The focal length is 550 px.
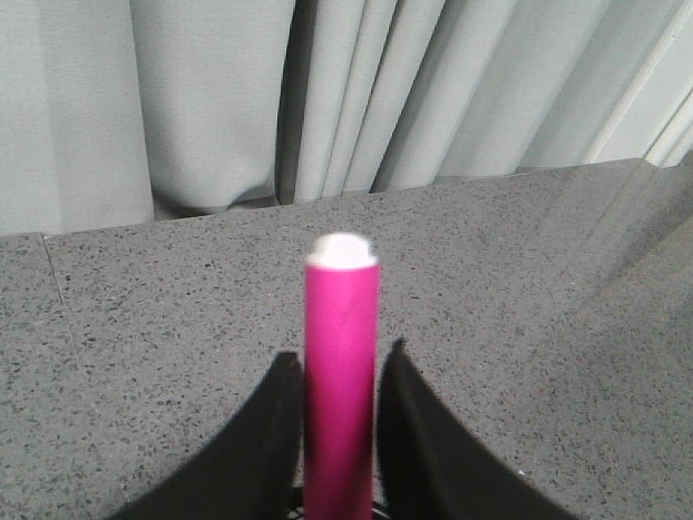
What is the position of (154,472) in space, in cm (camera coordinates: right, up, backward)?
(-3.4, -3.8, -10.0)

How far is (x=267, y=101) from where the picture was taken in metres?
0.366

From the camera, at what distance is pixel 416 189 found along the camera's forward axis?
474 mm

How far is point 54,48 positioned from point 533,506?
0.255 m

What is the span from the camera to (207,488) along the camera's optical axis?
67mm

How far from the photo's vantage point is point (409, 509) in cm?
8.4

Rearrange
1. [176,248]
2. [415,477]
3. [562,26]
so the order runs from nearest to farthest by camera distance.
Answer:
[415,477] → [176,248] → [562,26]

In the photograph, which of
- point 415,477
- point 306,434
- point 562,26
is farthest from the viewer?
point 562,26

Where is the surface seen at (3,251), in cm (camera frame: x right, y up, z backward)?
(-18.3, 0.5, -29.6)

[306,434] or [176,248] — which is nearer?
[306,434]

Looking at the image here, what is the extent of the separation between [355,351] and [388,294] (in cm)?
26.5

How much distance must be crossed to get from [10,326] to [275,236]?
16.1cm

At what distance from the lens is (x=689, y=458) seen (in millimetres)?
330

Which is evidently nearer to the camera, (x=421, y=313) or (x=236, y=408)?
(x=236, y=408)

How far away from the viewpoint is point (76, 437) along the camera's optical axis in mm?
78

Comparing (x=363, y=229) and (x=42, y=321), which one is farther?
(x=363, y=229)

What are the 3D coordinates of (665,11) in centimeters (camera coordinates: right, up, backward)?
(29.7, 23.1, -50.6)

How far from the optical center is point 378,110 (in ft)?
1.405

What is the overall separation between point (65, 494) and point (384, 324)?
0.278 metres

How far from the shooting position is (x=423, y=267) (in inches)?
15.55

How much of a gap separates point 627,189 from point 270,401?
1.997 feet

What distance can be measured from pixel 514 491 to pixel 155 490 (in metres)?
0.043

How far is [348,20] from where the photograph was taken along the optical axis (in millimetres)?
334
